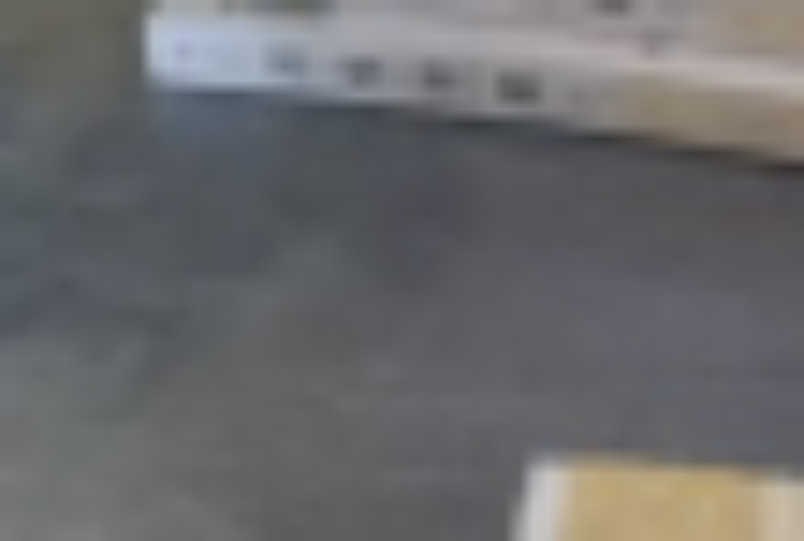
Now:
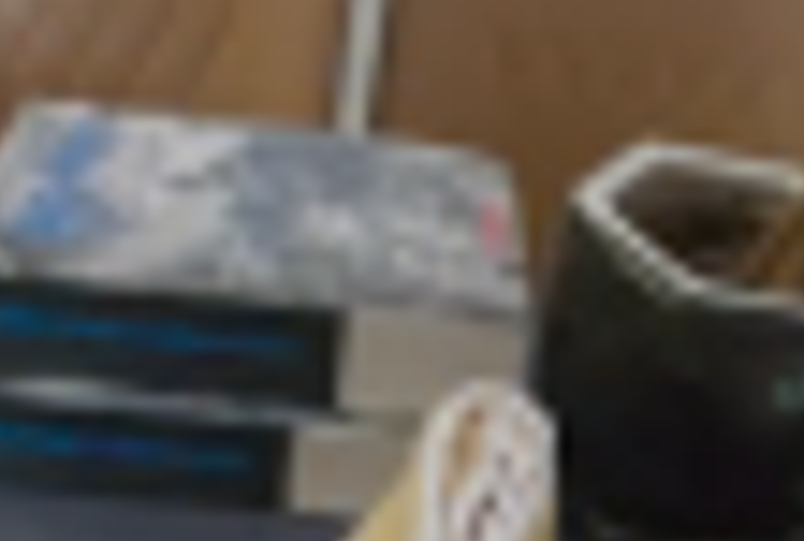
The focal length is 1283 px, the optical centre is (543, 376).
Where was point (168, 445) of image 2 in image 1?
out of view
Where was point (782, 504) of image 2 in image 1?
out of view
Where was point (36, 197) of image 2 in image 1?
out of view
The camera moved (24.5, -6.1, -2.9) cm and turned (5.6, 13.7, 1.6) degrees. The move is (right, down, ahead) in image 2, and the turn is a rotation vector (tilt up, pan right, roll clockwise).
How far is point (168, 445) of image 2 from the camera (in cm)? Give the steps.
Match in image 1: out of view, so can't triangulate
Depth ~ 43.0 cm
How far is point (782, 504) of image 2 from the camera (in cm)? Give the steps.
Match in image 1: out of view, so can't triangulate
Depth ~ 44.3 cm
